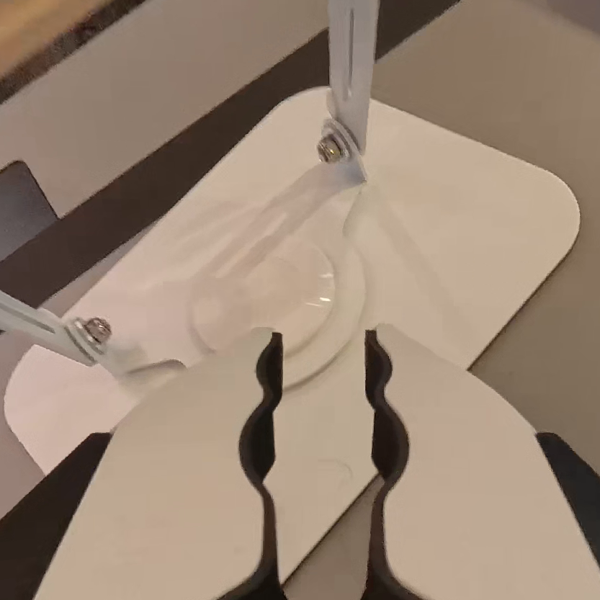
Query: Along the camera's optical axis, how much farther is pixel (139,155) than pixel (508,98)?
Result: about 6.5 cm
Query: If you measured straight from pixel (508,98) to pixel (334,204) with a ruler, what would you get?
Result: about 9.4 cm
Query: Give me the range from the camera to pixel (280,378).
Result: about 12.3 cm
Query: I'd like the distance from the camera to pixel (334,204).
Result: about 26.2 cm
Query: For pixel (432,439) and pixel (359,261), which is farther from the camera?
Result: pixel (359,261)
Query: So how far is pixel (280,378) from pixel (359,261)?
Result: about 12.5 cm
